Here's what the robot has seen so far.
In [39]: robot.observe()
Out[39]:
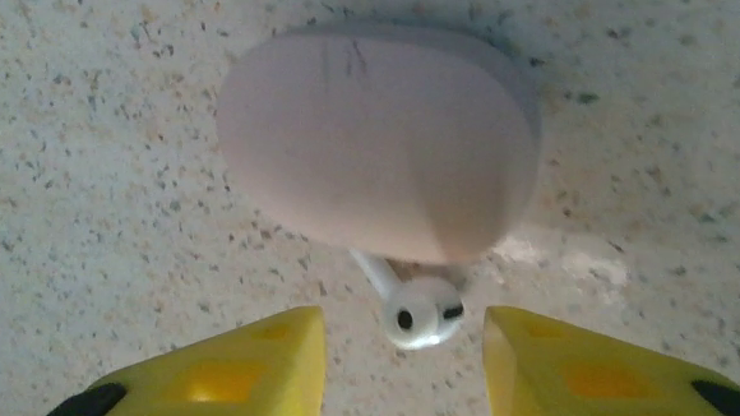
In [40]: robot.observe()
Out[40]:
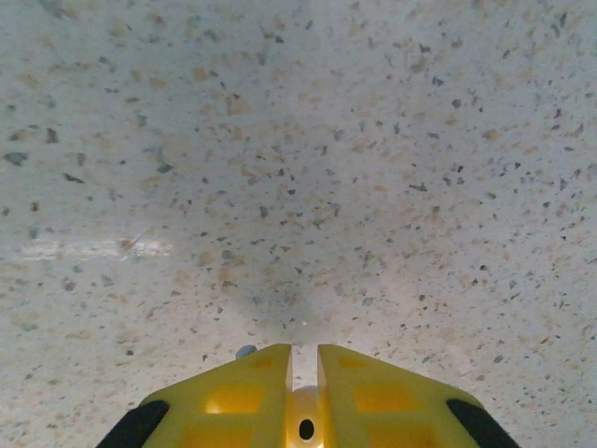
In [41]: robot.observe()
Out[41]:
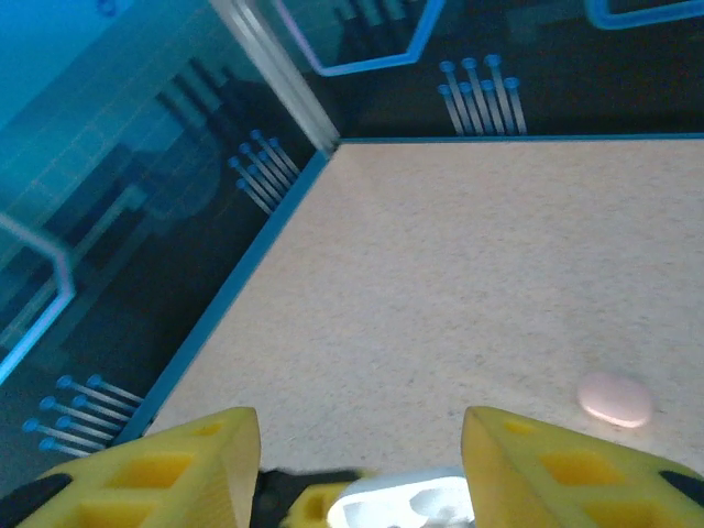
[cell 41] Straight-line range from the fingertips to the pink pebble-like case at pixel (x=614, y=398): 38 cm.
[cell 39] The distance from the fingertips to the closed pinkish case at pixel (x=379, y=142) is 4 cm.
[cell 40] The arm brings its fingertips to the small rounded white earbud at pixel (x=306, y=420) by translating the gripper 0 cm right, 1 cm down and 1 cm back.
